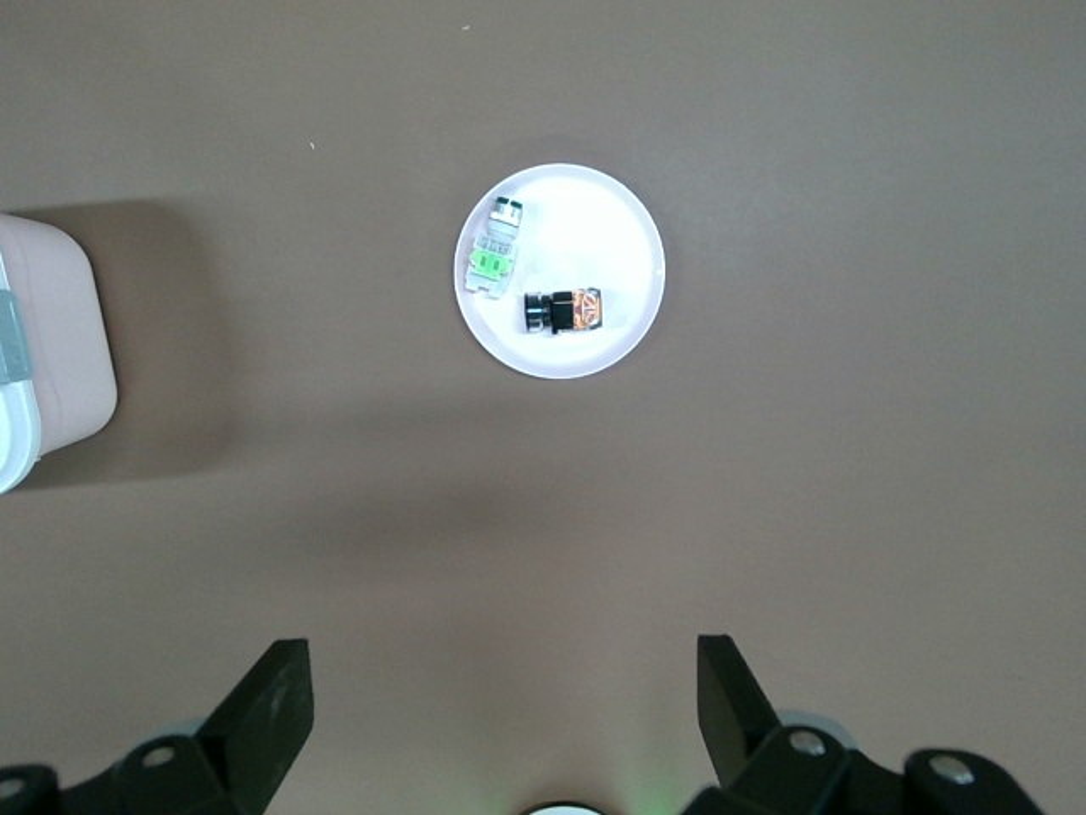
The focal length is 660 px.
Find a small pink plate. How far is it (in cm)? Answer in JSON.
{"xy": [596, 213], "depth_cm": 57.6}
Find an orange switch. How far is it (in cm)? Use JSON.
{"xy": [567, 309], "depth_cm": 57.4}
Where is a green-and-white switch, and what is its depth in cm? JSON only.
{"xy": [496, 257], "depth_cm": 56.0}
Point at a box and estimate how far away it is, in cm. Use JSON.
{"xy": [43, 340], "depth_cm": 50.8}
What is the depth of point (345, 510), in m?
0.634
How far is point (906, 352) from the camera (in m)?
0.592
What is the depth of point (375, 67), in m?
0.564
